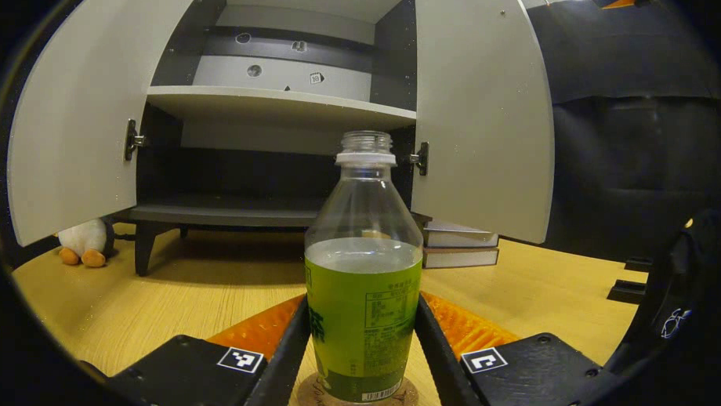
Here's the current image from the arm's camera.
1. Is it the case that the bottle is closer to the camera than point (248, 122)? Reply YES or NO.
YES
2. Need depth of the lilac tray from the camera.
not in this picture
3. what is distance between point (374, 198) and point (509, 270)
approximately 46.7 cm
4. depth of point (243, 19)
approximately 44.2 cm
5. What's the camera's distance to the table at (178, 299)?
approximately 25.8 cm
